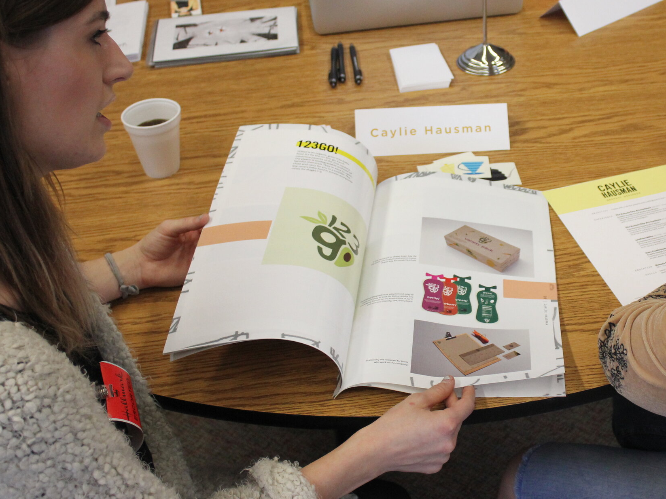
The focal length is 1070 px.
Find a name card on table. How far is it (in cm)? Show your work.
Location: (434, 130)
Endpoints: (355, 130), (509, 128)
Apparent size = √((509 − 355)² + (130 − 128)²) = 154 px
Actual size ≈ 21.3 cm
Depth = focal length × actual size / apparent size = 1070 × 21.3 / 154 = 148.0 cm
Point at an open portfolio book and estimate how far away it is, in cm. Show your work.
Location: (376, 267)
Endpoints: (206, 228), (558, 313)
Apparent size = √((558 − 206)² + (313 − 228)²) = 362 px
Actual size ≈ 40.5 cm
Depth = focal length × actual size / apparent size = 1070 × 40.5 / 362 = 119.7 cm
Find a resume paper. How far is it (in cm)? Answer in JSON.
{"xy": [643, 228], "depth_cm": 131.9}
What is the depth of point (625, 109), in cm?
153.5
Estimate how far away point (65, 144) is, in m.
1.112
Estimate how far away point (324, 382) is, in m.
1.138
